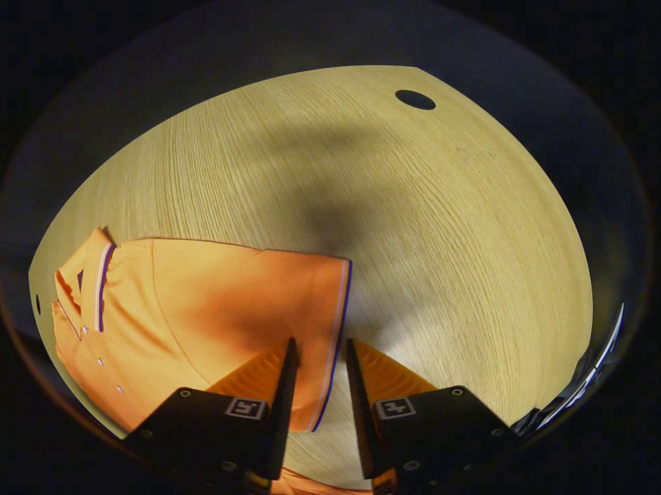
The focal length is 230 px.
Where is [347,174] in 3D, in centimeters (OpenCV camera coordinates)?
(1.3, -6.4, 16.2)

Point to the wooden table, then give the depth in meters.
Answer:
(440,206), 0.158 meters

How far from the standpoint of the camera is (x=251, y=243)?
0.481 ft

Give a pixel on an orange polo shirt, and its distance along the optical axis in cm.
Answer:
[199, 309], 13.4 cm

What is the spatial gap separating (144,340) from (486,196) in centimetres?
33.2

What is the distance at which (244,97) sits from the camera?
19.1 cm

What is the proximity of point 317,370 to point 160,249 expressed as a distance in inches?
6.29

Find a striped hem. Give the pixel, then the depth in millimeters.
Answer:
[338, 323], 138 millimeters

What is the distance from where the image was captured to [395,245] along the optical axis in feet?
0.49

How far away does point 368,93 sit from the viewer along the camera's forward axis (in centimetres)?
19.6

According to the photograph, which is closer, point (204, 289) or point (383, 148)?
point (204, 289)

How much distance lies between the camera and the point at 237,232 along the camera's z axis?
14.7 centimetres

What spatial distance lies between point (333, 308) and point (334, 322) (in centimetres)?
1.1

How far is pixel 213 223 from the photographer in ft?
0.48

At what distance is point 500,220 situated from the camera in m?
0.16

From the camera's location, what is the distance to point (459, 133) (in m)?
0.18

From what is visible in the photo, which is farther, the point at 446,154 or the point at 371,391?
the point at 446,154

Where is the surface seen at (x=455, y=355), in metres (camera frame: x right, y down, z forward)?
(0.096, 0.091, 0.129)

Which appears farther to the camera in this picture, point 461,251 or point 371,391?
point 461,251

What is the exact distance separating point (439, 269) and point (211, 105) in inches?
12.34
